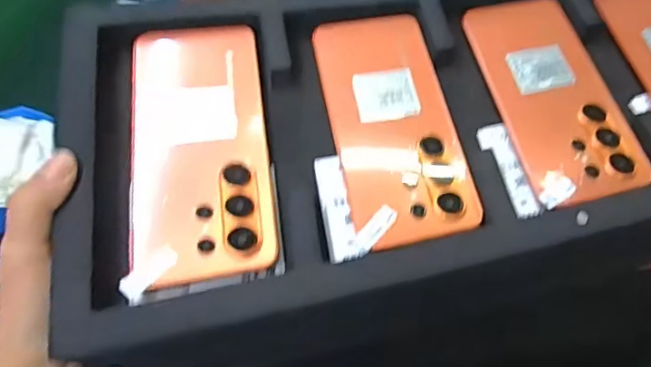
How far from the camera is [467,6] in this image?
38.7 centimetres

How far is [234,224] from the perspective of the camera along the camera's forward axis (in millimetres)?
319

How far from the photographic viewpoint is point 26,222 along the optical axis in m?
0.304

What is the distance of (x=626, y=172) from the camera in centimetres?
30.6

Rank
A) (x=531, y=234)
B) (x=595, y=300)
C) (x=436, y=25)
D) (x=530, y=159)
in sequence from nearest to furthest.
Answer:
1. (x=531, y=234)
2. (x=530, y=159)
3. (x=436, y=25)
4. (x=595, y=300)

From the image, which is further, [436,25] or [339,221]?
[436,25]

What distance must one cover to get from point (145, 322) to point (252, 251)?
6.3 centimetres

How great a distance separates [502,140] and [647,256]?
321mm

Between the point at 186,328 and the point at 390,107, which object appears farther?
the point at 390,107

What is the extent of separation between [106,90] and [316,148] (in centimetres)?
13.3

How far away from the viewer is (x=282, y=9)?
0.371 metres

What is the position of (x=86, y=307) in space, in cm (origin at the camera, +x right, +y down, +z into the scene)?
(-11.8, 6.2, 29.5)

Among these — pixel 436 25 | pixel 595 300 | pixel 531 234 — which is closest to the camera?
pixel 531 234

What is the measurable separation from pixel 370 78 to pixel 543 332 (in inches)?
17.05

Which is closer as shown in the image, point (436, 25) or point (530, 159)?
point (530, 159)

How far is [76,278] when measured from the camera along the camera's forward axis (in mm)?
302

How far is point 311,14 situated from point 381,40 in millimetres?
52

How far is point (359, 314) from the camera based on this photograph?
1.899ft

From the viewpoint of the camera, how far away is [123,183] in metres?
0.332

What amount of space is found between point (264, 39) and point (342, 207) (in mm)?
132

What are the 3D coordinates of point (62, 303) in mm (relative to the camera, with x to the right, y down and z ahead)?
(-130, 59, 297)

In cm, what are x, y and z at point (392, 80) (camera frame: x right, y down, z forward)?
(4.7, -7.1, 35.8)

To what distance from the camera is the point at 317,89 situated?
0.362 m
